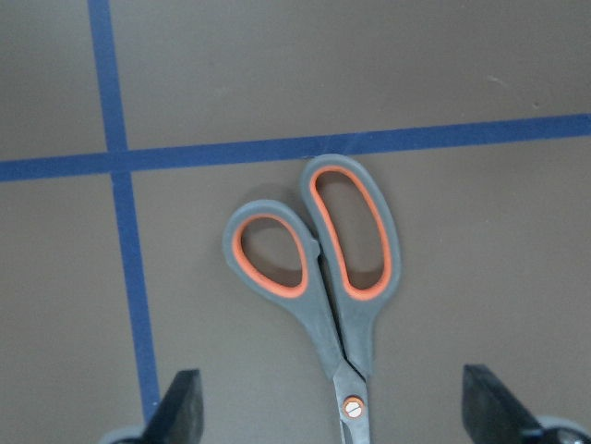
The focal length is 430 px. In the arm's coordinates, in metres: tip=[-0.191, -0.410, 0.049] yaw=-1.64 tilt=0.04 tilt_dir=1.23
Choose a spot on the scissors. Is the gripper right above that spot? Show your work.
Scissors: pixel (343, 346)
Where the gripper would land: (326, 336)
Offset right in the picture ≈ 0.008 m
Offset up in the picture ≈ -0.005 m
Picture right, in the arm's axes = (cos(yaw), sin(yaw)) = (cos(-1.64), sin(-1.64)) = (-0.069, -0.998)
Picture up, in the arm's axes = (-sin(yaw), cos(yaw)) = (0.998, -0.069)
Move = offset right · picture right + offset up · picture up = 0.008 · (-0.069, -0.998) + (-0.005) · (0.998, -0.069) = (-0.006, -0.008) m
Target = tip + move = (-0.191, -0.410) + (-0.006, -0.008) = (-0.197, -0.418) m
Distance to move = √((-0.006)² + (-0.008)²) = 0.010 m
Lined up (within 0.02 m)? 0.010 < 0.02, so yes
